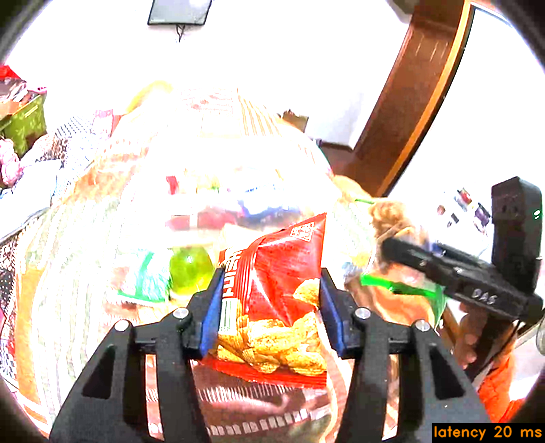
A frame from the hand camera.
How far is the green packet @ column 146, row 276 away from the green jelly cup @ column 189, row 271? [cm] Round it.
roughly 5 centimeters

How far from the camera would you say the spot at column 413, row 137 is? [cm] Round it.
roughly 107 centimeters

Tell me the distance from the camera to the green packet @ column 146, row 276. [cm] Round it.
roughly 17 centimeters

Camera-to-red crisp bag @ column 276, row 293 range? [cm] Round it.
roughly 10 centimeters

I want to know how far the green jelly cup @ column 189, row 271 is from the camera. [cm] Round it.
roughly 18 centimeters

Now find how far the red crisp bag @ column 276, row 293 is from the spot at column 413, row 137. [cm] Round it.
roughly 146 centimeters

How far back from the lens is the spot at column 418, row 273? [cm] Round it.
roughly 14 centimeters

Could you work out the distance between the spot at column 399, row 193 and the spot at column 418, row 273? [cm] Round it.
roughly 140 centimeters

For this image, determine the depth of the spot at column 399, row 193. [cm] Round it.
roughly 129 centimeters

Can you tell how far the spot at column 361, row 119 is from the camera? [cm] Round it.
roughly 209 centimeters

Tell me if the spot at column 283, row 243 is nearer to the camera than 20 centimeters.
yes

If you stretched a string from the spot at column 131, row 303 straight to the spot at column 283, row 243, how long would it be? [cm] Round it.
roughly 18 centimeters

